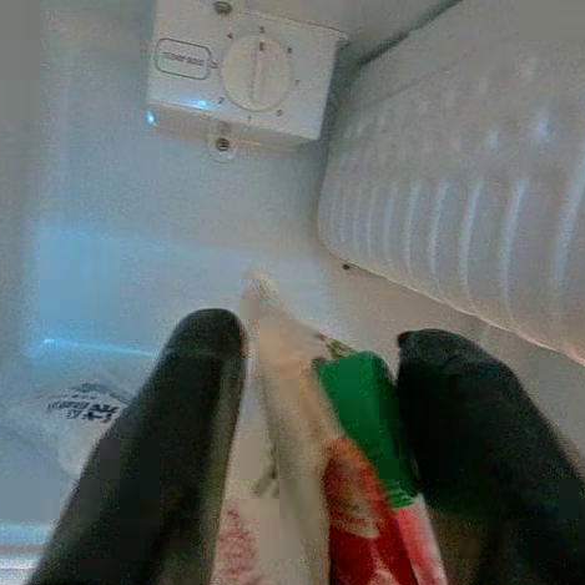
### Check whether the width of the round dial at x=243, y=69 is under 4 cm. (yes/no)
yes

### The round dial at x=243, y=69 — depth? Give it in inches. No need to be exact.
8 in

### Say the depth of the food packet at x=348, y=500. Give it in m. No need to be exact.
0.07 m

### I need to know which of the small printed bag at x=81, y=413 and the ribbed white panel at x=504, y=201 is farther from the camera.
the small printed bag

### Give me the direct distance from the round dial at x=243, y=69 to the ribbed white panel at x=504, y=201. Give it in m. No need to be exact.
0.13 m

